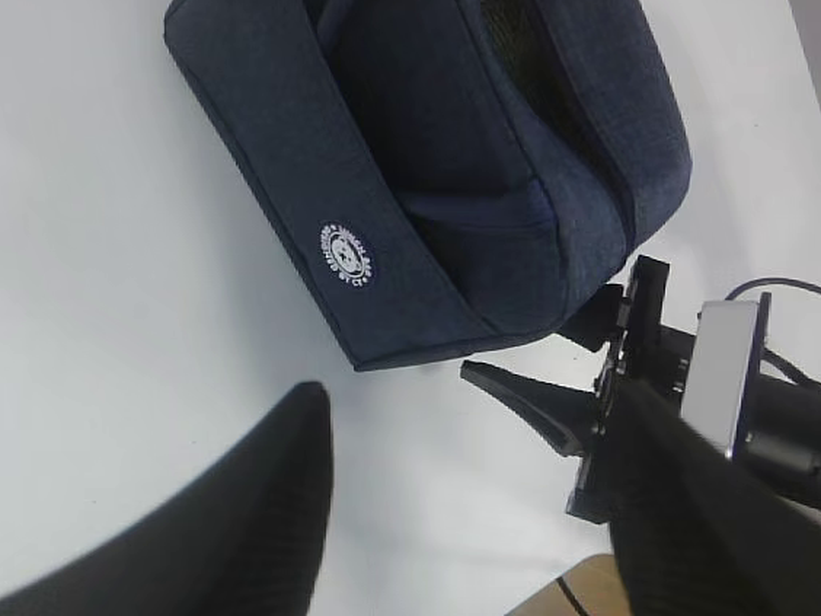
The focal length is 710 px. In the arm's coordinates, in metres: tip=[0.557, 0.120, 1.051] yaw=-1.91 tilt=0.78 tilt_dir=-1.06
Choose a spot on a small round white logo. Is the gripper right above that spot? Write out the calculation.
Small round white logo: pixel (348, 259)
Where the gripper would land: (143, 392)
Offset right in the image ≈ 0.075 m
Offset up in the image ≈ 0.065 m
Image right, in the arm's axes = (cos(yaw), sin(yaw)) = (cos(-1.91), sin(-1.91)) = (-0.333, -0.943)
Image up, in the arm's axes = (-sin(yaw), cos(yaw)) = (0.943, -0.333)
Move = offset right × image right + offset up × image up = 0.075 × (-0.333, -0.943) + 0.065 × (0.943, -0.333) = (0.036, -0.092) m
Goal = tip + move = (0.557, 0.120) + (0.036, -0.092) = (0.593, 0.028) m
Length of the move = √(0.036² + (-0.092)²) = 0.099 m
Lined up (within 0.02 m)? 0.099 ≥ 0.02, so no
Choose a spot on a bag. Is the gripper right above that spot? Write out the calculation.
Bag: pixel (435, 95)
Where the gripper would land: (143, 392)
Offset right in the image ≈ 0.066 m
Offset up in the image ≈ 0.117 m
Image right, in the arm's axes = (cos(yaw), sin(yaw)) = (cos(-1.91), sin(-1.91)) = (-0.333, -0.943)
Image up, in the arm's axes = (-sin(yaw), cos(yaw)) = (0.943, -0.333)
Move = offset right × image right + offset up × image up = 0.066 × (-0.333, -0.943) + 0.117 × (0.943, -0.333) = (0.088, -0.101) m
Goal = tip + move = (0.557, 0.120) + (0.088, -0.101) = (0.645, 0.019) m
Length of the move = √(0.088² + (-0.101)²) = 0.134 m
Lined up (within 0.02 m)? 0.134 ≥ 0.02, so no
